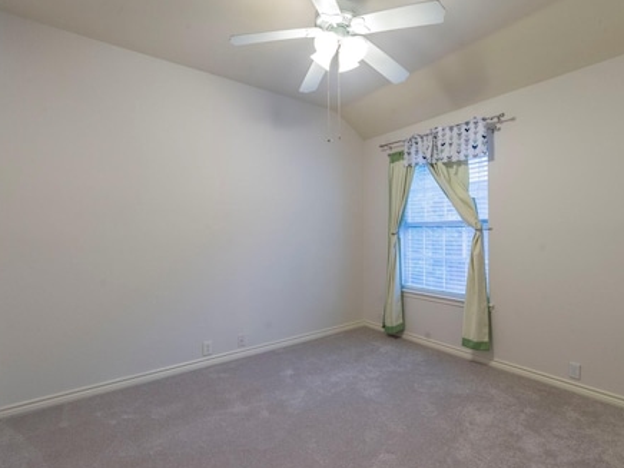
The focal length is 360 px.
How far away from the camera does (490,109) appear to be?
10.0ft

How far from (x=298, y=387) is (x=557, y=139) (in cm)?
279

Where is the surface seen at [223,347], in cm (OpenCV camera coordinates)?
(-78, 105, 338)

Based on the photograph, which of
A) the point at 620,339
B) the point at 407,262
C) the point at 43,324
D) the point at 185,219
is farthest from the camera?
the point at 407,262

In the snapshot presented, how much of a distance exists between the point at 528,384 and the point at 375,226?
2.30m

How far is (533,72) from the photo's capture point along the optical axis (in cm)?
263

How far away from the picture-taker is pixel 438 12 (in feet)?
5.37

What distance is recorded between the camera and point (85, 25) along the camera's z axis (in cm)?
267

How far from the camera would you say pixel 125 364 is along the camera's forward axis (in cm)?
293

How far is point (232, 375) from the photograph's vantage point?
3047 mm

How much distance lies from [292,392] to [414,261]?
1.97 meters

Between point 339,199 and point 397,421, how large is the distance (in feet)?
8.44

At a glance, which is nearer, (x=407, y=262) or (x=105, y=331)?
(x=105, y=331)

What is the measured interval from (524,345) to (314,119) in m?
3.05

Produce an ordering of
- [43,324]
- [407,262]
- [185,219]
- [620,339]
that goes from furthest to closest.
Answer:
[407,262]
[185,219]
[43,324]
[620,339]

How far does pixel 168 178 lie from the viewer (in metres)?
3.14

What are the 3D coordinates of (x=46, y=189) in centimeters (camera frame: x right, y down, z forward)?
(-179, -30, 270)

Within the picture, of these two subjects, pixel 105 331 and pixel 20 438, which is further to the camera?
pixel 105 331

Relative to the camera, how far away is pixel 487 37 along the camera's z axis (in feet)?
8.30

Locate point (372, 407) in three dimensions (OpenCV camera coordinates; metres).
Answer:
(0.44, 1.20, 2.41)

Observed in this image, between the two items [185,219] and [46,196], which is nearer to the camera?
[46,196]

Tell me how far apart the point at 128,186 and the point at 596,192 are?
3.52 metres

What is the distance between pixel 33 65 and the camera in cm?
267
